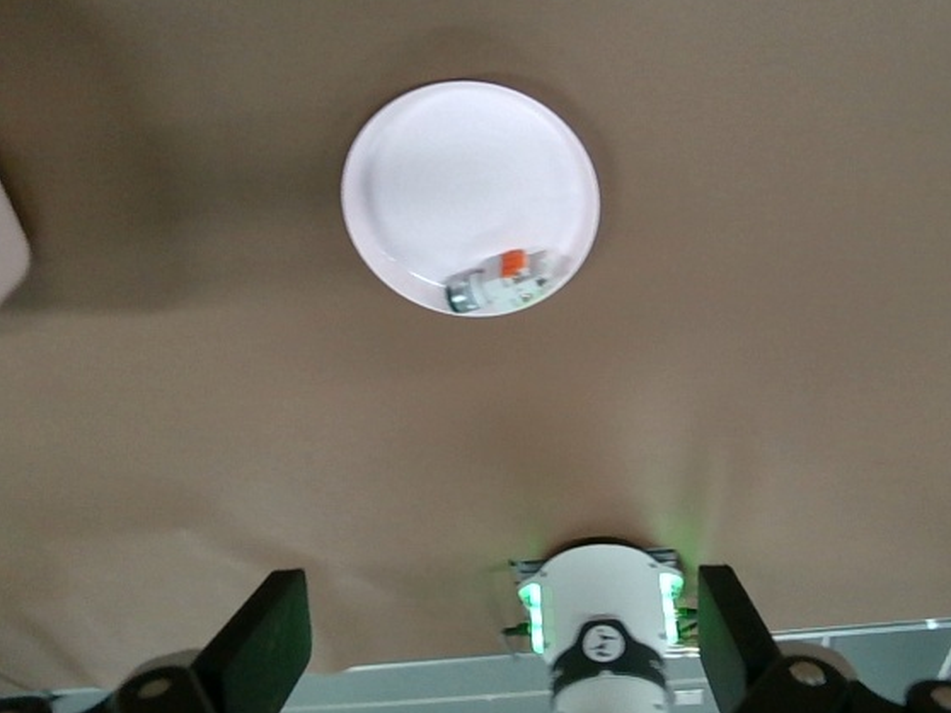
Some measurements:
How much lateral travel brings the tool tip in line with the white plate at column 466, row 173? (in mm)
45 to the left

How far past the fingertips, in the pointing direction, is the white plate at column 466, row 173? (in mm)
333

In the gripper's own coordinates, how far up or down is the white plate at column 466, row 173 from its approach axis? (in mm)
142 up

